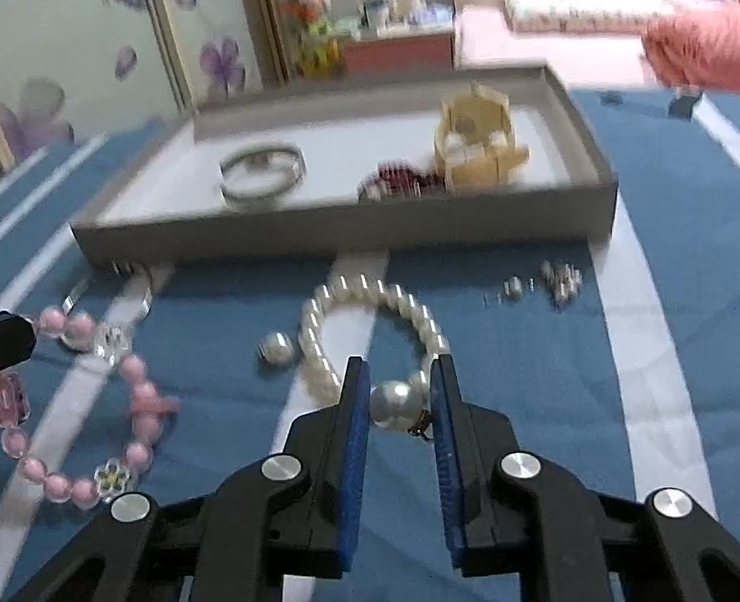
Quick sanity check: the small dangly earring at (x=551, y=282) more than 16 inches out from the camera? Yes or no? No.
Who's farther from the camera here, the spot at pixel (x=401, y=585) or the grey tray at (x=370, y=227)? The grey tray at (x=370, y=227).
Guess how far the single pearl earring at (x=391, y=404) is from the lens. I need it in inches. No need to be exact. 5 inches.
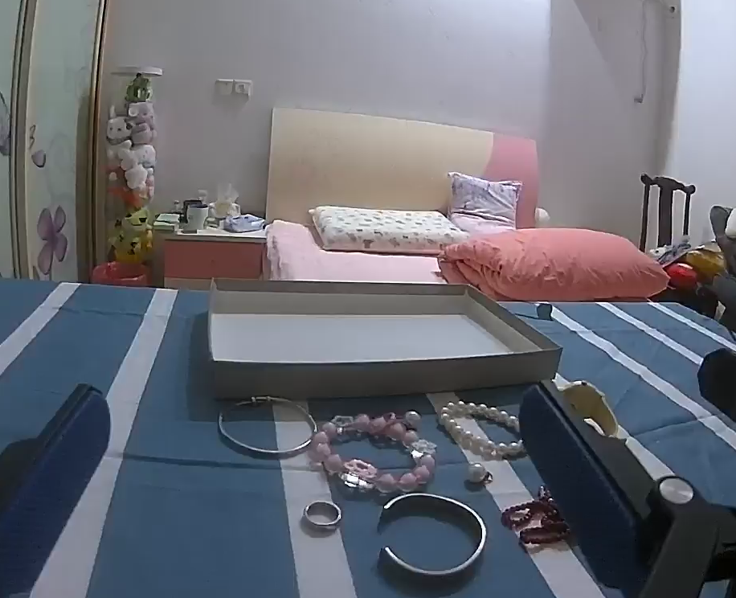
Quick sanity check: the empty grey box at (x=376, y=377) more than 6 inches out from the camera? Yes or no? Yes.
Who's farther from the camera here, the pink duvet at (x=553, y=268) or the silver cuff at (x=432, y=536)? The pink duvet.
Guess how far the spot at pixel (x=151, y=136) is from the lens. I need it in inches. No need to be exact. 78 inches.
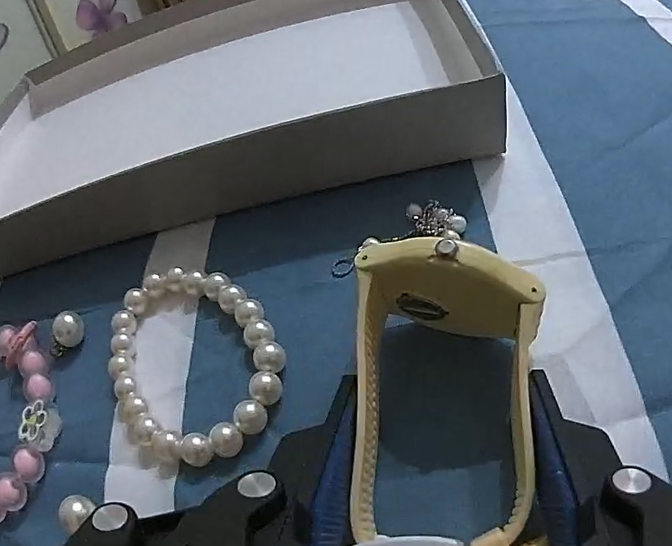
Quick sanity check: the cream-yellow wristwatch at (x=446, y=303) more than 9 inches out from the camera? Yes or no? No.
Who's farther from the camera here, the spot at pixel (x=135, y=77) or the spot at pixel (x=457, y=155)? The spot at pixel (x=135, y=77).
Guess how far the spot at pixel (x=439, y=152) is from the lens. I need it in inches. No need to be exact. 7 inches.
